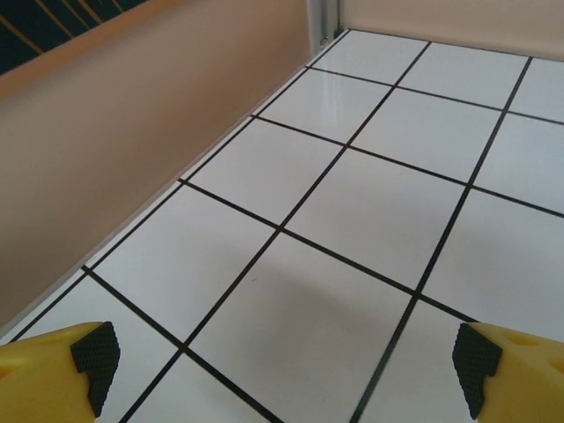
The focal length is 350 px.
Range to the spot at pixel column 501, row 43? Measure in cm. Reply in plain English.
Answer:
In this image, the depth of the spot at pixel column 501, row 43 is roughly 37.3 centimetres.
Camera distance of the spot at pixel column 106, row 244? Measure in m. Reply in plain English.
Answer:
Measured from the camera, the spot at pixel column 106, row 244 is 0.265 metres away.
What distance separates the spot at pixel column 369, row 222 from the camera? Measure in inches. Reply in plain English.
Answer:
In this image, the depth of the spot at pixel column 369, row 222 is roughly 9.6 inches.
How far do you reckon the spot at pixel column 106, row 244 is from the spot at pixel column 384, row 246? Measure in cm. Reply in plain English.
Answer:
The spot at pixel column 106, row 244 and the spot at pixel column 384, row 246 are 20.5 centimetres apart.
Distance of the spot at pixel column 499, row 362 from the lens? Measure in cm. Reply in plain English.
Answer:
The depth of the spot at pixel column 499, row 362 is 7.6 centimetres.
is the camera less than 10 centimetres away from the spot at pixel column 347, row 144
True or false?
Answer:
false
